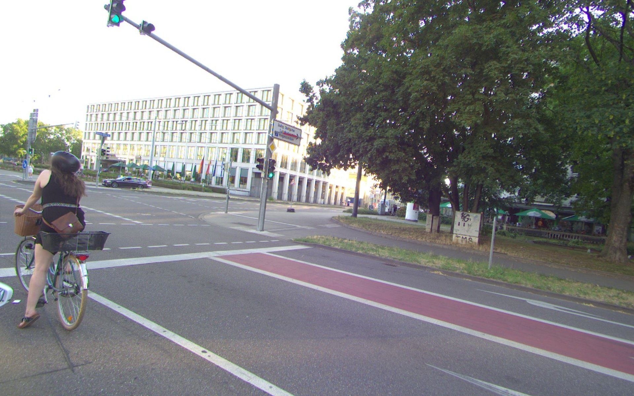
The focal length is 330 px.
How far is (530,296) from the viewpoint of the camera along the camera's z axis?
799 centimetres

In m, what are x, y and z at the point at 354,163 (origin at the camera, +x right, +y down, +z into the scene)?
(1.95, -2.25, 17.64)

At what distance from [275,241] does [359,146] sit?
6.04m

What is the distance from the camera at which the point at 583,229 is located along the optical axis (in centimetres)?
3525

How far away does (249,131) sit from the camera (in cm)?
7138

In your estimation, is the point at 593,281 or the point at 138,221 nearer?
the point at 593,281

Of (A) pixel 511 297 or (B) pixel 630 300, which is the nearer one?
(A) pixel 511 297

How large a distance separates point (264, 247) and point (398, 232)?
1032 centimetres

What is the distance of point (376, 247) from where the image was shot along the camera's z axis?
516 inches

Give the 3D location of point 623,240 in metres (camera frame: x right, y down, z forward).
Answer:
(13.27, 1.42, 14.14)

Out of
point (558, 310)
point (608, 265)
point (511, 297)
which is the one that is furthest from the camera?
point (608, 265)

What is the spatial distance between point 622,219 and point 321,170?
14.0 meters

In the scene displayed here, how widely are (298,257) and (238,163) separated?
66.4 metres

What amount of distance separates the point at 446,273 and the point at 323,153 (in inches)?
423

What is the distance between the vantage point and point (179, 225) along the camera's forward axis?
13.2 m

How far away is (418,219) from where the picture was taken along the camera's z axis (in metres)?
37.0

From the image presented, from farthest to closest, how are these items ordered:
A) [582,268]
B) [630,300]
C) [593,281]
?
[582,268], [593,281], [630,300]

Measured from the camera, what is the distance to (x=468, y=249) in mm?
14636

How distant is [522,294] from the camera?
26.7 feet

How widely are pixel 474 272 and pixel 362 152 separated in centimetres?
710

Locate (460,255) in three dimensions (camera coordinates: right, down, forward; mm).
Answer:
(5879, 1930, 13525)

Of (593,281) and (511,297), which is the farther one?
(593,281)

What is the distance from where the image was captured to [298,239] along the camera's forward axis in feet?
43.3
